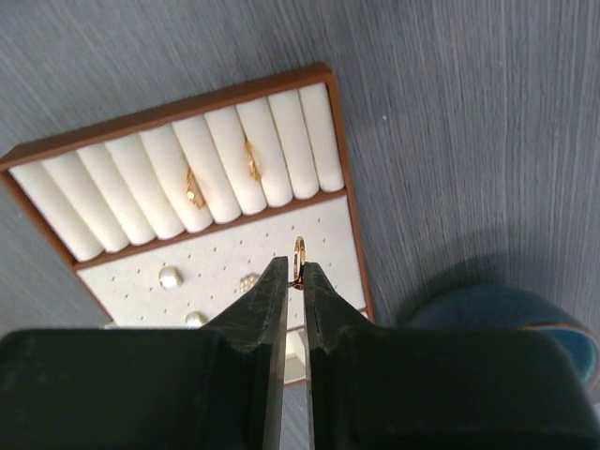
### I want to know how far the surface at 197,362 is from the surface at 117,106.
17.1 cm

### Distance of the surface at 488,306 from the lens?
22.9 cm

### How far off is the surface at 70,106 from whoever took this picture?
16.9 cm

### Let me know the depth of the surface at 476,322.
22.1 cm

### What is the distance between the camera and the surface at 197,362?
3.7 cm

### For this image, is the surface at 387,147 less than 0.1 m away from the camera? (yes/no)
No

